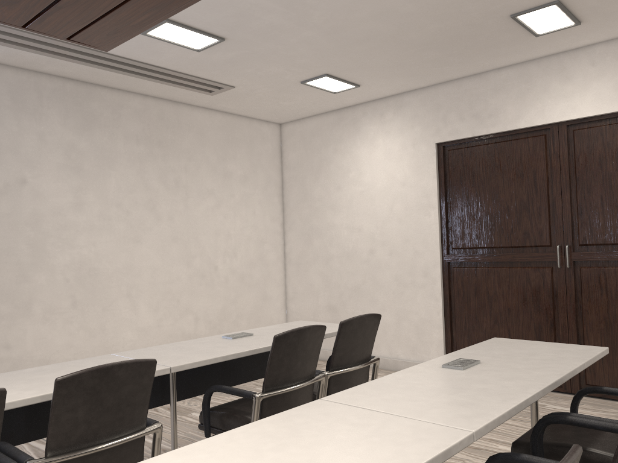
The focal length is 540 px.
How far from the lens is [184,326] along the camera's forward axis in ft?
18.5

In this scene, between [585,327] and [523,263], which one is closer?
[585,327]

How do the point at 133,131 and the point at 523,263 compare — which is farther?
the point at 133,131

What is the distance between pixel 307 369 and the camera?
272 cm

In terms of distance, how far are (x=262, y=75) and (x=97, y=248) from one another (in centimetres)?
221

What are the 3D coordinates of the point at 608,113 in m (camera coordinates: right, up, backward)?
(2.43, 0.96, -4.34)

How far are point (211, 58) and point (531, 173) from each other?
9.76 feet

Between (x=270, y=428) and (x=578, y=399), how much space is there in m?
1.62

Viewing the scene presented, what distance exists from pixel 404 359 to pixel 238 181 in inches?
108

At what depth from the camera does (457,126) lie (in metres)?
5.22

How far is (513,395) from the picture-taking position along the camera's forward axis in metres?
1.85

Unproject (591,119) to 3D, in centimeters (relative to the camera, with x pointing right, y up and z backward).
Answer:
(235, 93, -446)

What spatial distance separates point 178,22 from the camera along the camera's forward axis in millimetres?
3740

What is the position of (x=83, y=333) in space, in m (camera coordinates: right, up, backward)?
(-2.03, -0.91, -4.83)

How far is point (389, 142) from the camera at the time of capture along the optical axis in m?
5.74

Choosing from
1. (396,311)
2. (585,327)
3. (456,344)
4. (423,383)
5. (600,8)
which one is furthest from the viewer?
(396,311)

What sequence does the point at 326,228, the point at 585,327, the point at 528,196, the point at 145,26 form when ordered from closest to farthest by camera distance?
the point at 145,26
the point at 585,327
the point at 528,196
the point at 326,228

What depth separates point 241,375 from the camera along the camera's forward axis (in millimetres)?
3535

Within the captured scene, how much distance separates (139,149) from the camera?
17.5 ft

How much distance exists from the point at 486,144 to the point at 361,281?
1.98m

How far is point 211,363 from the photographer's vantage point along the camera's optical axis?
2.68 m

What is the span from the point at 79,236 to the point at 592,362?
418 centimetres

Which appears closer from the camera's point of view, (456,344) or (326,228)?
(456,344)
